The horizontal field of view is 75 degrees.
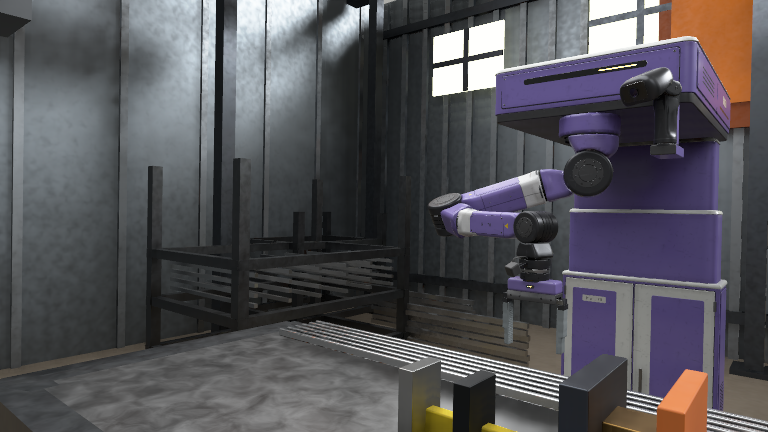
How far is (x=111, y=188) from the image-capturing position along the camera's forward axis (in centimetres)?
406.8

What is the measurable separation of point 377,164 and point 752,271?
11.965 feet

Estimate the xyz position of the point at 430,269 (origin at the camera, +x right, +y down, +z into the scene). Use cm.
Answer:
(56.8, 65.4, 610.5)

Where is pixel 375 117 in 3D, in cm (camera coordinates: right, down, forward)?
(-9.8, -113.5, 575.6)

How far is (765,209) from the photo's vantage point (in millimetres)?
3666

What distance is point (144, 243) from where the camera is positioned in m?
4.28

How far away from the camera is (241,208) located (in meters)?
2.78

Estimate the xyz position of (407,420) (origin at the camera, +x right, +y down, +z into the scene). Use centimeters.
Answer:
(4.0, 34.9, 85.2)

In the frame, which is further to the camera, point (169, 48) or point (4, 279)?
point (169, 48)

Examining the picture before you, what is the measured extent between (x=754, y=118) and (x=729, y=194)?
0.74m

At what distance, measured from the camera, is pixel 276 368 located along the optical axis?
122.5 centimetres

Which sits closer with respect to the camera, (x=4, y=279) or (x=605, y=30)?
(x=4, y=279)

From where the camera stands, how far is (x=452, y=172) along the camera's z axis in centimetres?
591.0

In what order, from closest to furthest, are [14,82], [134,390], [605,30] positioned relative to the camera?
1. [134,390]
2. [14,82]
3. [605,30]

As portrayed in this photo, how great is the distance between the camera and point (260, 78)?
5.17 m

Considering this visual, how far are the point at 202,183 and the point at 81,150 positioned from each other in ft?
3.39

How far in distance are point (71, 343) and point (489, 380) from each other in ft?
13.32

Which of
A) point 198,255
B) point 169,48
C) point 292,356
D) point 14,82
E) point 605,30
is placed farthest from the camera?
point 605,30

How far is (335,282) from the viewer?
3.57 meters

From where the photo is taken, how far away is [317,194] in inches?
180.81

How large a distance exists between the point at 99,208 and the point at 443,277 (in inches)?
142.07

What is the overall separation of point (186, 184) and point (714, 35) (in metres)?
4.72

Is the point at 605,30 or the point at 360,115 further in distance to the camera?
the point at 360,115
